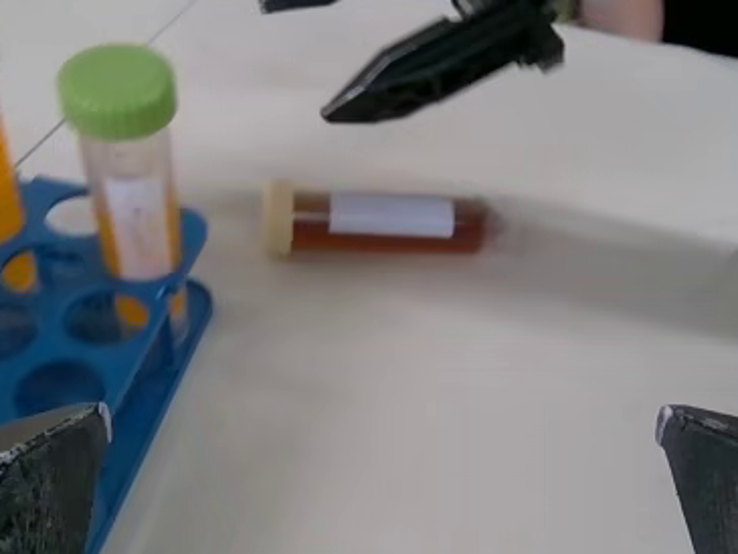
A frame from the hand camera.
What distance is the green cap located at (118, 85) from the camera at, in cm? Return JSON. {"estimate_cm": 23.5}
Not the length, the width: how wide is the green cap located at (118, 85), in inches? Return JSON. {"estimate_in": 1.3}
